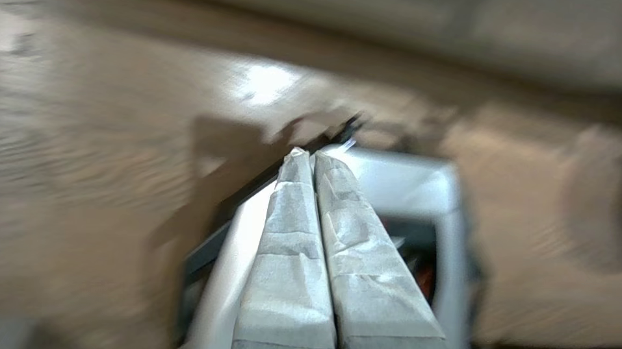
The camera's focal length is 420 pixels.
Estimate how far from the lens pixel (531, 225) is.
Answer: roughly 1.19 m
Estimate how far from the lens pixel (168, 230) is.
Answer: roughly 0.86 m
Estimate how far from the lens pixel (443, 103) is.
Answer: roughly 1.01 m
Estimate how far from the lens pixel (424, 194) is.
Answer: roughly 0.74 m
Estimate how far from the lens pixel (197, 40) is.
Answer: roughly 0.81 m
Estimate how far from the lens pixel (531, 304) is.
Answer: roughly 1.25 m
